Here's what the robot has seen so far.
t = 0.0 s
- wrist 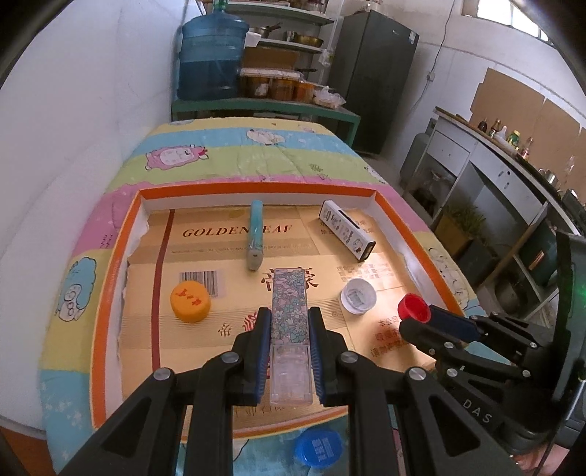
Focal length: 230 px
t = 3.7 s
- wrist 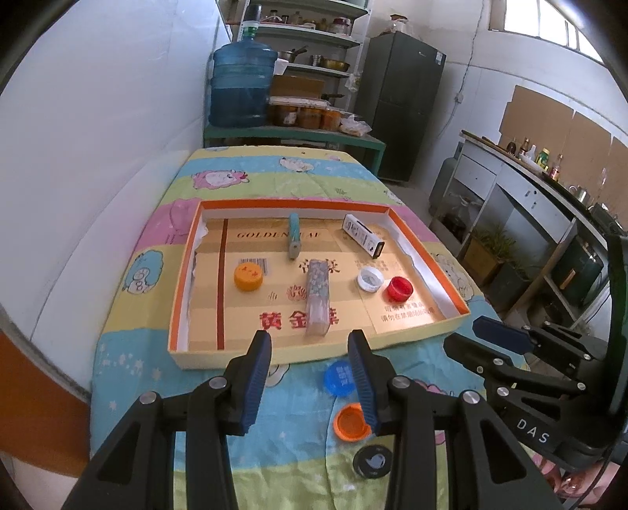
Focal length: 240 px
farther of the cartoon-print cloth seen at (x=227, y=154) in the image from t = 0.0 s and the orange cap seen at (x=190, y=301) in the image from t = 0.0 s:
The cartoon-print cloth.
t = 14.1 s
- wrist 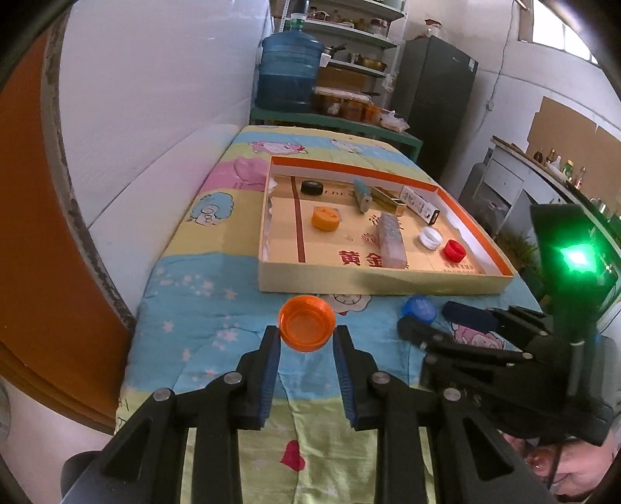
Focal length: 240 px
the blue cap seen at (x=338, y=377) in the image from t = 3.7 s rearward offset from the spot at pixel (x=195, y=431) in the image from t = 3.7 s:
12.7 cm.
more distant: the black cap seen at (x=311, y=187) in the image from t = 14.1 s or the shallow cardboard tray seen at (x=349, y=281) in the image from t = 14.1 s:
The black cap.
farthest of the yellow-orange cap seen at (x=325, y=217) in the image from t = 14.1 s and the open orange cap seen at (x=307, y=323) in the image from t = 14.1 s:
The yellow-orange cap.
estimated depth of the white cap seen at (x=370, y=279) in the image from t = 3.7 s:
27.8 cm.
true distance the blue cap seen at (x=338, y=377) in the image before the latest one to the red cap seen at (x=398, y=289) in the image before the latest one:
13.9 cm.
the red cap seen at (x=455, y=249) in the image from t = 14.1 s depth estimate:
26.7 cm.
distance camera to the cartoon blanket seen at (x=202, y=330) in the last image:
15.2 cm.
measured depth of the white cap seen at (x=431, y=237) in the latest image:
26.7 cm.
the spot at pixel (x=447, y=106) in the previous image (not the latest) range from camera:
155.8 cm.
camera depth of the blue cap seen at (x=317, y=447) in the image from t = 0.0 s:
9.9 cm.
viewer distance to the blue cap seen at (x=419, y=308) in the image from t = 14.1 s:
18.1 cm.
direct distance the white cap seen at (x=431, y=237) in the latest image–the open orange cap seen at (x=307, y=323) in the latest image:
22.0 cm.
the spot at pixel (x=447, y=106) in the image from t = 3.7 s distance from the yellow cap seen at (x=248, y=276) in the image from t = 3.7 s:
243.3 cm.
